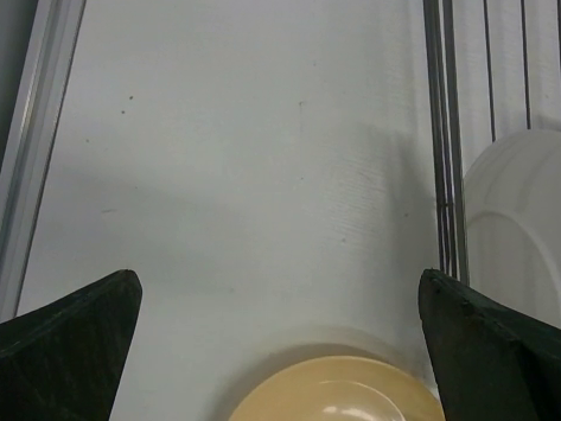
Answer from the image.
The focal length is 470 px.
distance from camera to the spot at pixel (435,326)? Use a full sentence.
Along the camera's viewing axis, the spot at pixel (435,326) is 5.1 inches out.
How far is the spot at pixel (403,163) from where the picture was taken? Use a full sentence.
Along the camera's viewing axis, the spot at pixel (403,163) is 14.7 inches out.
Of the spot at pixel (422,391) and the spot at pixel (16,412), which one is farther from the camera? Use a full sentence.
Seen from the camera, of the spot at pixel (16,412) and the spot at pixel (422,391) the further one is the spot at pixel (422,391).
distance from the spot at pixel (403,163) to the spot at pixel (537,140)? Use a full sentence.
A straight line from the spot at pixel (403,163) to the spot at pixel (537,140) would be 5.2 inches long.
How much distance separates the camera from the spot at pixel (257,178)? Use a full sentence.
As far as I can tell, the spot at pixel (257,178) is 14.6 inches from the camera.
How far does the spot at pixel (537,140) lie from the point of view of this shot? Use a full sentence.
Looking through the camera, the spot at pixel (537,140) is about 9.8 inches away.
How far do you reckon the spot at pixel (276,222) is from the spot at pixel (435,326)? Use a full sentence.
In the real scene, the spot at pixel (276,222) and the spot at pixel (435,326) are separated by 9.8 inches, point to point.
